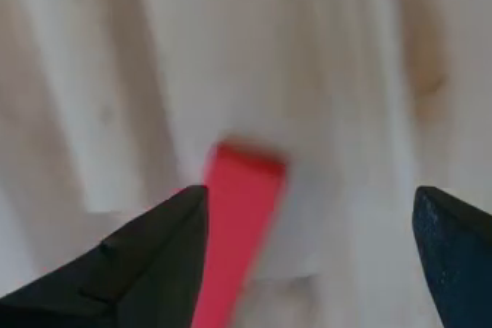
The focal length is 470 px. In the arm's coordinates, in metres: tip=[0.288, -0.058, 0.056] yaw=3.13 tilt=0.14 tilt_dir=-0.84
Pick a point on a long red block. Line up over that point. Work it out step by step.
Long red block: pixel (246, 175)
Spot straight below the gripper: (322, 135)
Gap right in the image ≈ -0.027 m
Gap up in the image ≈ -0.012 m
Image right, in the arm's axes = (cos(yaw), sin(yaw)) = (cos(3.13), sin(3.13)) = (-1.000, 0.012)
Image up, in the arm's axes = (-sin(yaw), cos(yaw)) = (-0.012, -1.000)
Move = gap right × image right + gap up × image up = -0.027 × (-1.000, 0.012) + (-0.012) × (-0.012, -1.000) = (0.027, 0.012) m
Target = tip + move = (0.288, -0.058) + (0.027, 0.012) = (0.315, -0.046) m
Distance to move = √(0.027² + 0.012²) = 0.030 m
Lined up already (within 0.02 m)? 0.030 ≥ 0.02, so no
